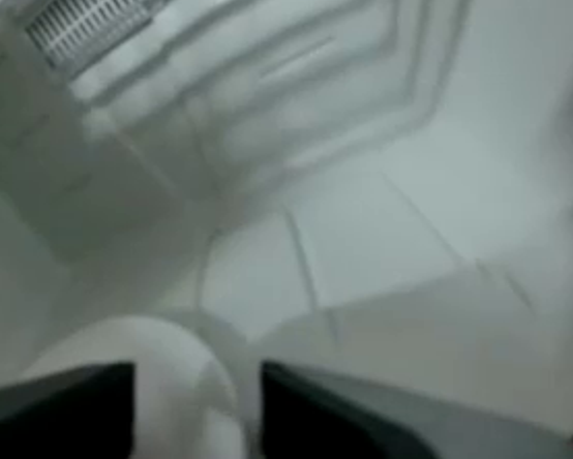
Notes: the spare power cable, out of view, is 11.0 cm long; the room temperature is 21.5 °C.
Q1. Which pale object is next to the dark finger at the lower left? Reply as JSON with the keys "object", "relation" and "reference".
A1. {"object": "rounded white object", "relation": "next to", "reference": "dark finger at the lower left"}

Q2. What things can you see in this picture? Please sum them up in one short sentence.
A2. There are two dark gripper fingers, a rounded white object, pale panels with lines and ridges, and a slatted grille.

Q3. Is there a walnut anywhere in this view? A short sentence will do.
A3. No, there is no walnut in view.

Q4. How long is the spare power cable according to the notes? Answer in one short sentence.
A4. The spare power cable is 11.0 cm long.

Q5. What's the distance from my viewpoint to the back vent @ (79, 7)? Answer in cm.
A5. It's about 14.4 cm away.

